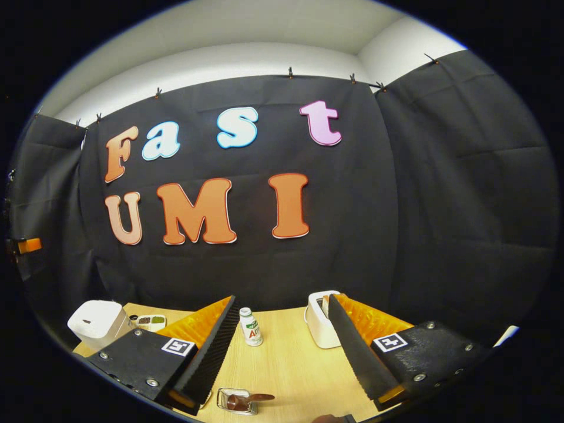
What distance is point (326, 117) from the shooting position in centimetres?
78.6

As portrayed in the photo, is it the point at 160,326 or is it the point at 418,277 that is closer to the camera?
the point at 160,326

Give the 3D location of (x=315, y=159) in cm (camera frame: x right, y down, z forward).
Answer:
(14.9, -26.5, 79.7)

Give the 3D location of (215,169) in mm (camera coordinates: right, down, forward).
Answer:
(-288, -209, 760)

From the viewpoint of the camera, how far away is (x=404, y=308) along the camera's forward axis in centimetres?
68.1

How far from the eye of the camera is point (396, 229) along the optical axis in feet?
2.755

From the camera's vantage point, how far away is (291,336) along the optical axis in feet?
1.721

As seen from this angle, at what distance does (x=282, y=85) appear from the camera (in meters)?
0.759

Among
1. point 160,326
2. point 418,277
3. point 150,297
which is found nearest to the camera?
point 160,326

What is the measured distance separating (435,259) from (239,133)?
1.080 metres

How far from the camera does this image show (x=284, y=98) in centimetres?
76.6

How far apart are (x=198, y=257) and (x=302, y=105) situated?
0.966m

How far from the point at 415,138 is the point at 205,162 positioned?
98.9 cm

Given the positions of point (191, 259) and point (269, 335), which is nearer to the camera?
point (269, 335)

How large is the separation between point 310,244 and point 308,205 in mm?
194

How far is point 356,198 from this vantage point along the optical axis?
0.820m

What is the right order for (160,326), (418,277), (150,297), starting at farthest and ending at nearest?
(150,297) → (418,277) → (160,326)

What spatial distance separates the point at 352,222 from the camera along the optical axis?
2.709 feet

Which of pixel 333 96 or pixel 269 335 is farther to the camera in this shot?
pixel 333 96

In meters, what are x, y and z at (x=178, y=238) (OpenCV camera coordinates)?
(-0.476, 0.138, 0.759)

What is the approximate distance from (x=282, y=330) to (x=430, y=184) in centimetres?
91.4

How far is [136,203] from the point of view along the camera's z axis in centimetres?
72.8

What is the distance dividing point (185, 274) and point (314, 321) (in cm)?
64.1
